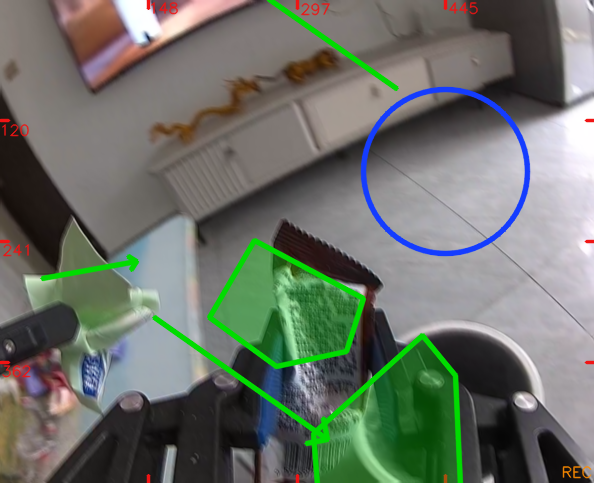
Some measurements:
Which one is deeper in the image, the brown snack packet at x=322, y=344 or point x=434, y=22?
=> Point x=434, y=22.
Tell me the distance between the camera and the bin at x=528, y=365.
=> It's roughly 29.4 cm from the lens.
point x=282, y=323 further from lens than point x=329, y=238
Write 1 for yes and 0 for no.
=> 0
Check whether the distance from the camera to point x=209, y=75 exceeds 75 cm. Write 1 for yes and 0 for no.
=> 1
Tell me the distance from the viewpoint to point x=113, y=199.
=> That's 140.7 cm.
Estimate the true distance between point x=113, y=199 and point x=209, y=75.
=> Straight line: 76.6 cm.
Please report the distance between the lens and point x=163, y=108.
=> That's 123.9 cm.
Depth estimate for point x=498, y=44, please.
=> Estimated at 112.1 cm.
